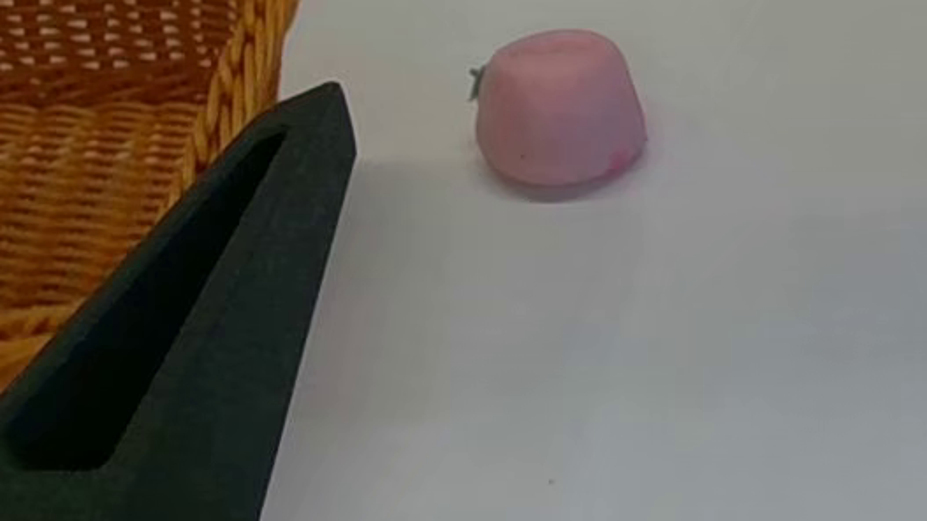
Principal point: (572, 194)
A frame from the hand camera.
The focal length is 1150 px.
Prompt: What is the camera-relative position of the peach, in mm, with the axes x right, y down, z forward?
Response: (-5, -30, 426)

